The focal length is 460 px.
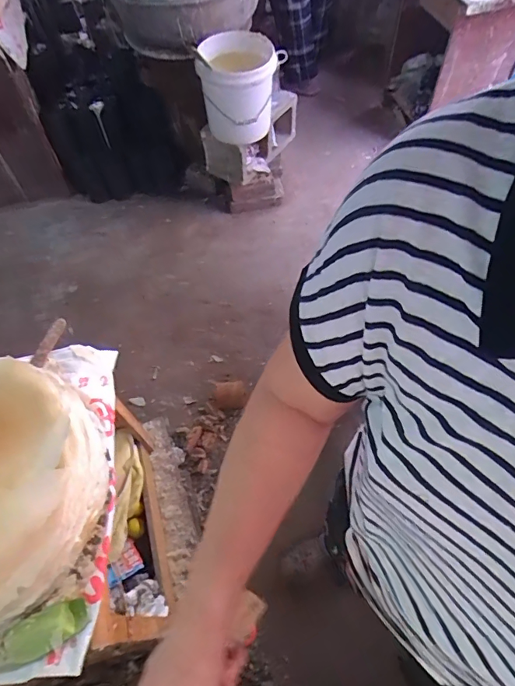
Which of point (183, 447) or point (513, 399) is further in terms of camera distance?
point (183, 447)

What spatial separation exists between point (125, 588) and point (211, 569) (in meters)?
0.721

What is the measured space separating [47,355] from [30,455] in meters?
0.255

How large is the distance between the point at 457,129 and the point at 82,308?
1672 mm

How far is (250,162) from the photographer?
1717mm

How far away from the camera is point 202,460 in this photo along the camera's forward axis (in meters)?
1.366

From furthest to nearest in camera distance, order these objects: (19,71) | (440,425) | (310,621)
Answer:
(19,71), (310,621), (440,425)

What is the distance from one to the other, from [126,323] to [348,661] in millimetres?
1242

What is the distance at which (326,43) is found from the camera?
2186mm

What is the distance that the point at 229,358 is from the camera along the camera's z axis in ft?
5.145

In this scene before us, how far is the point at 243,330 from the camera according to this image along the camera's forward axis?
162.6 centimetres

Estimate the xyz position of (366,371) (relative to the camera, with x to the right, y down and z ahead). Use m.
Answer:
(0.075, 0.020, 0.314)

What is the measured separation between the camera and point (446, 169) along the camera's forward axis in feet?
0.726

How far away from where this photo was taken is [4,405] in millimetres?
660

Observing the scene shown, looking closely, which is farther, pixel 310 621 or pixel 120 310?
pixel 120 310

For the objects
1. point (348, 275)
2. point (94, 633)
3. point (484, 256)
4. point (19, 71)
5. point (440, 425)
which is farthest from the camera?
point (19, 71)

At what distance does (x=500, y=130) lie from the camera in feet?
0.693

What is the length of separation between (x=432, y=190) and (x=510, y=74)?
1.984m

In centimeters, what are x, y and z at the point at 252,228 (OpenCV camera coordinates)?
(-2.0, -46.5, 184.8)

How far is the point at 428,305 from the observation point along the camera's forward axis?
0.778 feet

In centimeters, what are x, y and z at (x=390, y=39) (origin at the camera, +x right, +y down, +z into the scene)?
(60.2, -137.9, 207.1)
